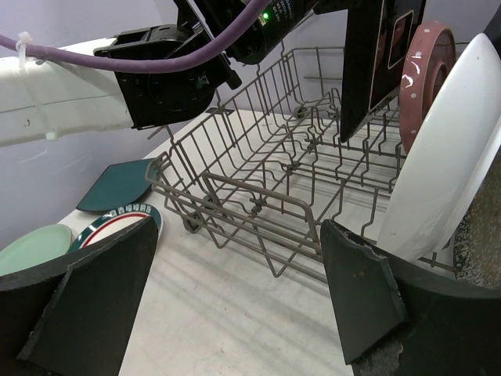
If the left half of the photo were blacked out, could you still see the pink dotted plate located at (426, 66)?
yes
Is there more horizontal room between the large white oval plate located at (446, 180) and the left edge of the photo than between it and the right edge?
yes
